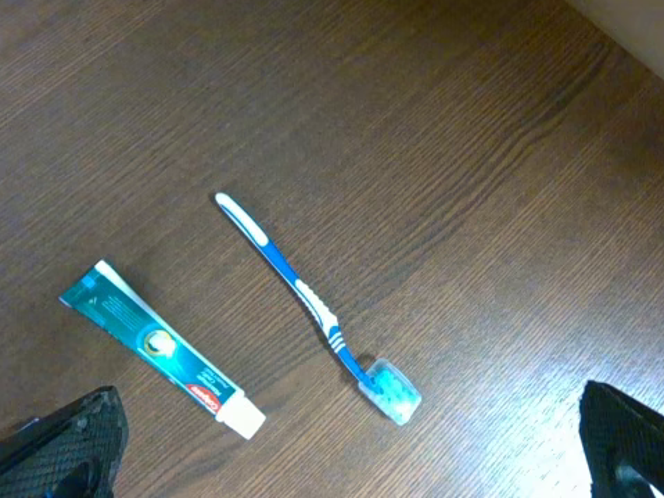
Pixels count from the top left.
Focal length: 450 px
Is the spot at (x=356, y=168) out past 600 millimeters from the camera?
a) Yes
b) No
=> b
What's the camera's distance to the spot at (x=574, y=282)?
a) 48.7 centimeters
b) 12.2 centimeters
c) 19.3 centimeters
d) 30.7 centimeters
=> d
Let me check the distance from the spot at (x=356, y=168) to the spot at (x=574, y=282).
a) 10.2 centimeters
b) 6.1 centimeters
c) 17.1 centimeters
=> c
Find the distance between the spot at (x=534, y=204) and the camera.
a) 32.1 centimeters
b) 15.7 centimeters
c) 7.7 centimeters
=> a
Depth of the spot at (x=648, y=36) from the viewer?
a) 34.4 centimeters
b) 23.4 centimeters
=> a
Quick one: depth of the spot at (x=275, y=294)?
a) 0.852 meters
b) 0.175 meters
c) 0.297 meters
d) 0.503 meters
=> c
